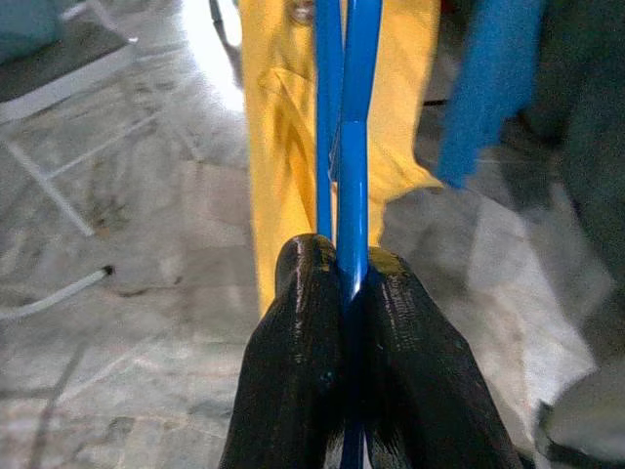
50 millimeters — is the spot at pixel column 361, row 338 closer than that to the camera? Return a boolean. False
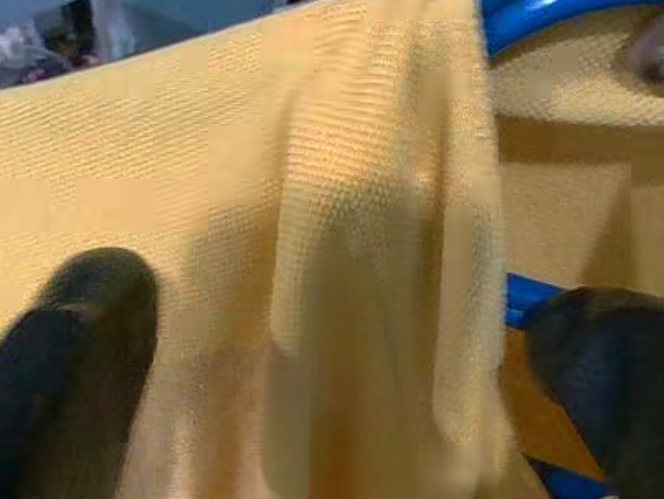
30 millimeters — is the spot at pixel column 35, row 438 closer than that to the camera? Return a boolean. False
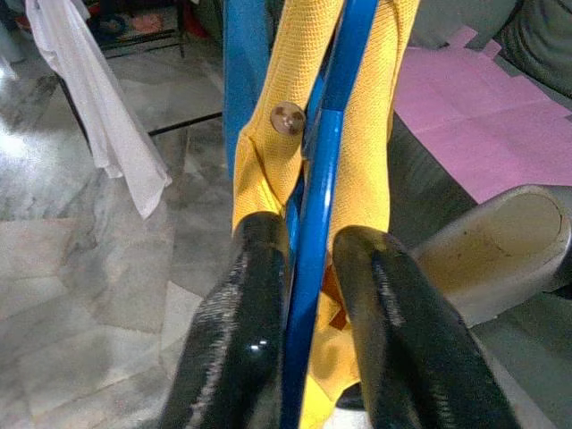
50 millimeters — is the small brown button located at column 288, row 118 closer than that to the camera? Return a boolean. False
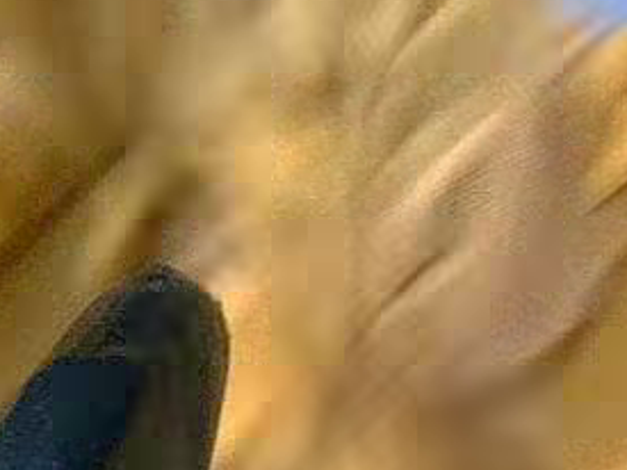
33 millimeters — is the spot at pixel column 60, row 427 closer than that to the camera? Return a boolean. False
